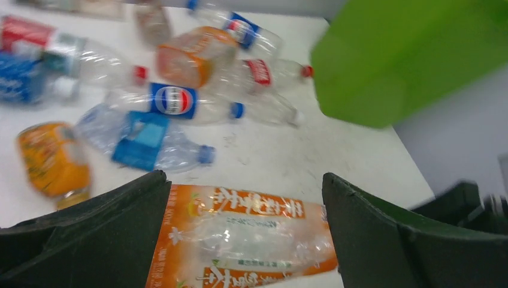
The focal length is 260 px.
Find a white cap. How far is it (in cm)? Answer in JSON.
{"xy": [66, 85], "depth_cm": 37.3}
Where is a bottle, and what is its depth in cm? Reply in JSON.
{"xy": [258, 41], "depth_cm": 59.9}
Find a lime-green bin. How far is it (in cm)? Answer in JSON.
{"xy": [401, 50], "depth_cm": 45.4}
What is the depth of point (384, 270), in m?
0.078
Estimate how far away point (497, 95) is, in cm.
60.1
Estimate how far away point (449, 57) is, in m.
0.460
